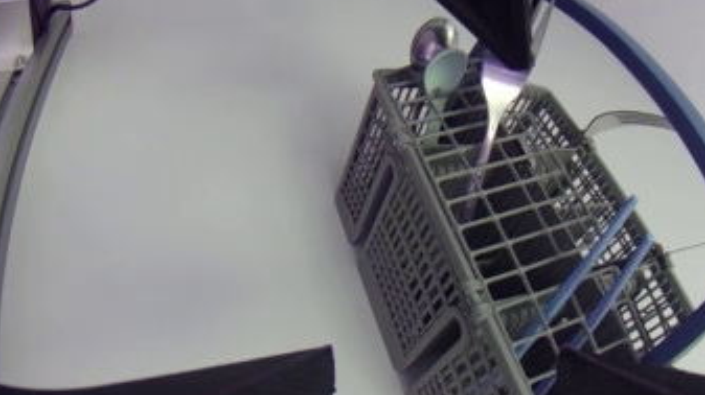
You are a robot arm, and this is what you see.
direct distance the spot at column 367, row 293–the thin silver handle located at column 492, row 93: 160 mm.
deeper object, the thin silver handle located at column 492, row 93 vs the spot at column 193, row 178: The spot at column 193, row 178.
d(the spot at column 662, row 391, the spot at column 193, row 178): 342 mm.
